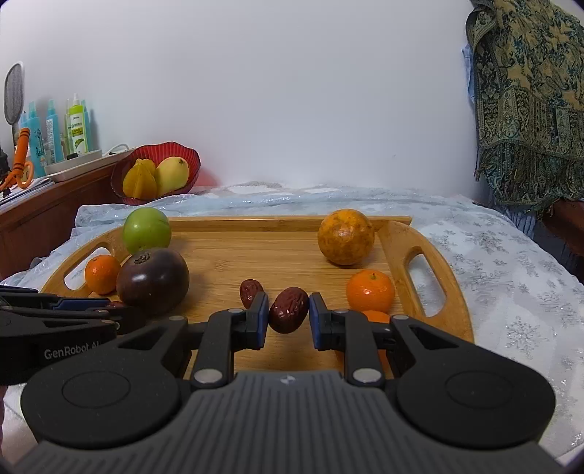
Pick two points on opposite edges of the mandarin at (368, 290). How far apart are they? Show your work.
Real span: about 3.6 cm
Opposite edges: (345, 290), (395, 291)
Apparent span = sqrt((395 - 345)^2 + (291 - 290)^2) = 50 px
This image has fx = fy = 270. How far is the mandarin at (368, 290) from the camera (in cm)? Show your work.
Distance = focal length * real span / apparent span = 270 * 3.6 / 50 = 19.4 cm
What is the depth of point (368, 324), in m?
0.088
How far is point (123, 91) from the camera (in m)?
0.627
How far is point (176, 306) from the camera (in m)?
0.210
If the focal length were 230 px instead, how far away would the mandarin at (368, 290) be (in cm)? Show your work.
Distance = focal length * real span / apparent span = 230 * 3.6 / 50 = 16.6 cm
